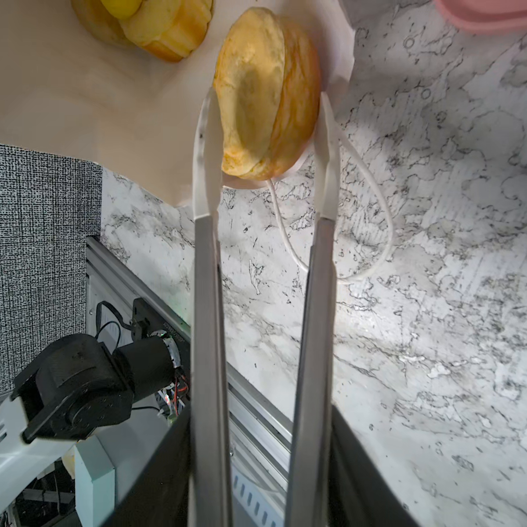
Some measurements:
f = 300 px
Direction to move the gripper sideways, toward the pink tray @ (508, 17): right.
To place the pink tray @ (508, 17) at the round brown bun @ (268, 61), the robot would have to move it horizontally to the left in the image.
